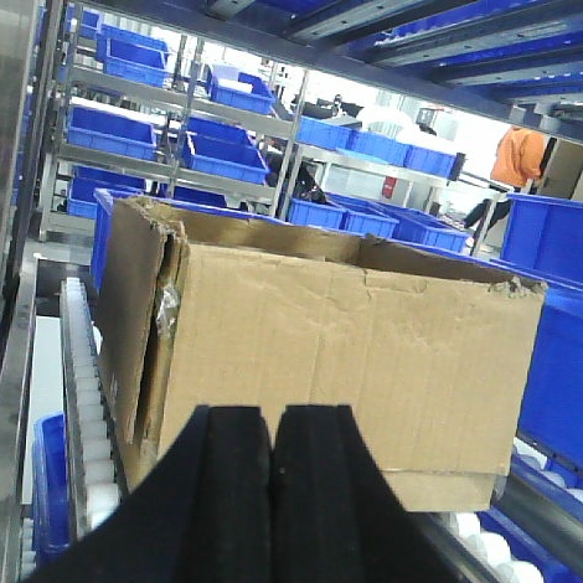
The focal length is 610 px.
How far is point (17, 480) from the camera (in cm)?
38.6
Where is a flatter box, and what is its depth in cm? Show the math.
Pixel: (442, 489)
Edges: (438, 511), (439, 472)
Apparent size = √((439 − 438)² + (511 − 472)²) = 39 px
Actual size ≈ 3.3 cm
Depth = focal length × actual size ÷ apparent size = 610 × 3.3 ÷ 39 = 51.6 cm
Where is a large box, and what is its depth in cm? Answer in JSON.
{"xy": [350, 335], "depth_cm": 43.9}
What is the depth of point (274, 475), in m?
0.093
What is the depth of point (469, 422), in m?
0.491
